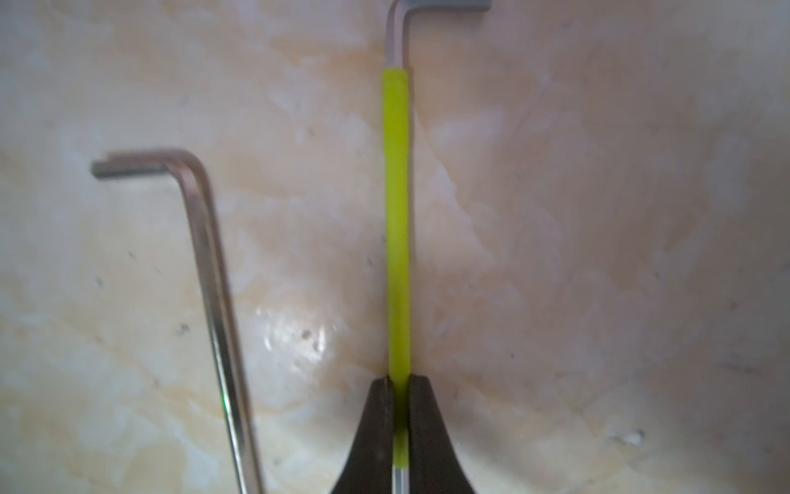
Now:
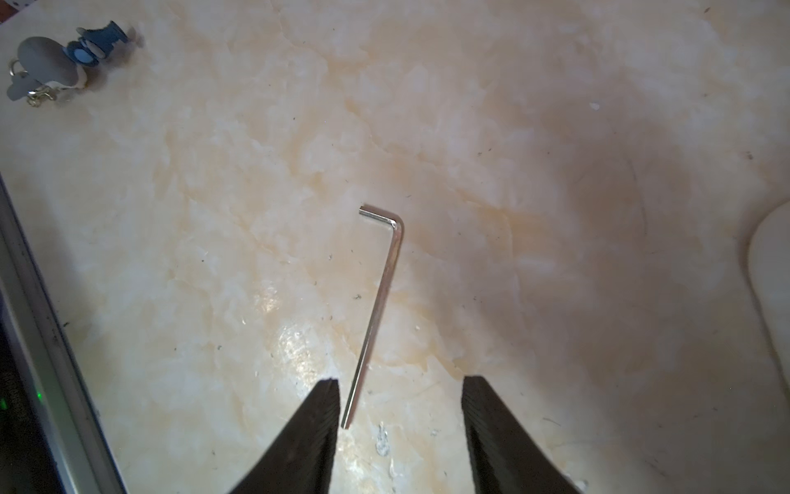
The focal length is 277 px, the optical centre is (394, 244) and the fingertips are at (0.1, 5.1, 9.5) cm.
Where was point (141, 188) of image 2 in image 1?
out of view
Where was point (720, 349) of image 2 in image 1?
out of view
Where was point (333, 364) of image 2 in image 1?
[197, 450]
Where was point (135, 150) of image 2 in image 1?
out of view
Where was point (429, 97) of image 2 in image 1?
out of view
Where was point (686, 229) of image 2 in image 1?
out of view
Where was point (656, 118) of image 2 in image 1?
out of view
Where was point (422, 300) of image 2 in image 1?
[295, 284]
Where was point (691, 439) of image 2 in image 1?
out of view
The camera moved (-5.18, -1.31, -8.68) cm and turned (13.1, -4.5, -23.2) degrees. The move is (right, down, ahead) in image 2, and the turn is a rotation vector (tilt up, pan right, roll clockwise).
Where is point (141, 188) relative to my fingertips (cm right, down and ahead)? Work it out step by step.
Same point in image 1: out of view, so can't triangulate
Estimated depth ≈ 20.5 cm
Right of the camera ≈ -18.8 cm
Down from the camera ≈ -3.9 cm
From the fingertips = (right, down, depth) - fingertips = (-18.8, -3.9, 20.5) - (0.1, 5.1, 9.5) = (-18.9, -9.0, 11.0) cm
Would the fingertips close on that exact spot? no
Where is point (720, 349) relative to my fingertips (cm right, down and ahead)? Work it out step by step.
Same point in image 1: out of view, so can't triangulate
Estimated depth ≈ 16.6 cm
Right of the camera ≈ 19.6 cm
Down from the camera ≈ 5.9 cm
From the fingertips = (right, down, depth) - fingertips = (19.6, 5.9, 16.6) - (0.1, 5.1, 9.5) = (19.5, 0.8, 7.1) cm
Would the fingertips close on that exact spot? no
